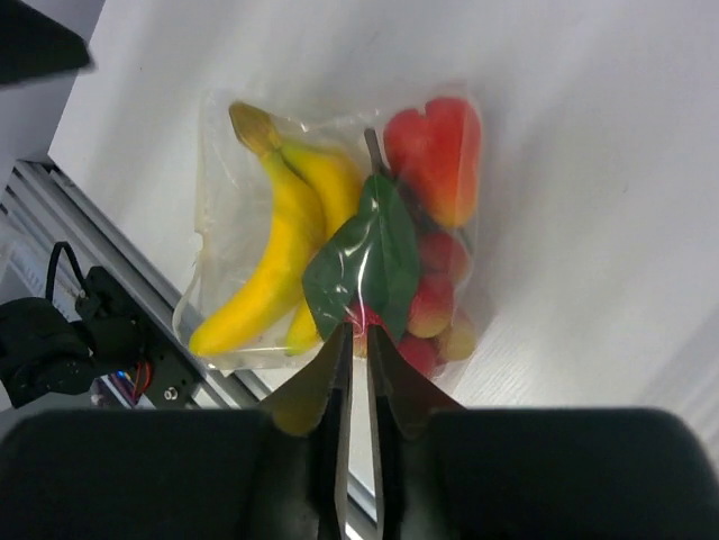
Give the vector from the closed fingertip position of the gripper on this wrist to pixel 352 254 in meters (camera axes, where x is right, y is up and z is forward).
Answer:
(-0.005, 0.031, 0.107)

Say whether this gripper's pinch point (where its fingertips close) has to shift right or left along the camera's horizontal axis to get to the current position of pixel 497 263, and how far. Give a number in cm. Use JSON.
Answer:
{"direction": "right", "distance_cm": 10.2}

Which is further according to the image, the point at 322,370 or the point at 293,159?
the point at 293,159

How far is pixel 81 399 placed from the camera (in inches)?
21.22

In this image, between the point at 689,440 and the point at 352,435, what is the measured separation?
0.383 m

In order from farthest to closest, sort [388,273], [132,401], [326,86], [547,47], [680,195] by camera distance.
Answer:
[132,401] → [326,86] → [547,47] → [680,195] → [388,273]

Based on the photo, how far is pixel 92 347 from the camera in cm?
43.0

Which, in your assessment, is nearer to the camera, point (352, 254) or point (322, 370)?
point (322, 370)

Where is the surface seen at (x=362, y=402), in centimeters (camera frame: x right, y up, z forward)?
(-0.2, -11.1, 38.3)

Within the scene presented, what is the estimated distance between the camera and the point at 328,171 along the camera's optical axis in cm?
29.9

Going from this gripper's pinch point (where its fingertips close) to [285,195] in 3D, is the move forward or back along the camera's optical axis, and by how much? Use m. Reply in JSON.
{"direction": "forward", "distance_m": 0.146}

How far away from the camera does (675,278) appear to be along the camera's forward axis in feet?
0.929

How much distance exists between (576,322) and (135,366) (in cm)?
44.4

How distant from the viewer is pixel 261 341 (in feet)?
1.069

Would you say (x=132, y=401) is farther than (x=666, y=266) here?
Yes

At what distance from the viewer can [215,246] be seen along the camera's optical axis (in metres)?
0.444

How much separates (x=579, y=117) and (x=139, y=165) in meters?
0.435

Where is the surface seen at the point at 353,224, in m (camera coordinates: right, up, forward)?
(-0.006, 0.030, 0.260)

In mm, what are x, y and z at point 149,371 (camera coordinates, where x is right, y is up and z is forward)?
(-235, -106, 480)

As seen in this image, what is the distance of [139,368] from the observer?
48.5 cm

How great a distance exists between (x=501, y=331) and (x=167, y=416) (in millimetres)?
322

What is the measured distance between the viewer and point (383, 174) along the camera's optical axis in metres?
0.262

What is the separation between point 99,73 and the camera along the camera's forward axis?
0.499 meters

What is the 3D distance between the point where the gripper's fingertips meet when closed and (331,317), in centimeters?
12.0

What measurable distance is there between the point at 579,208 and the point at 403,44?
0.613 ft

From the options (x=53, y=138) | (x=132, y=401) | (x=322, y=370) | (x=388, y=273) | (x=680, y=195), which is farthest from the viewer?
(x=53, y=138)

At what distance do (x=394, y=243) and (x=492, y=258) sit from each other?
114 mm
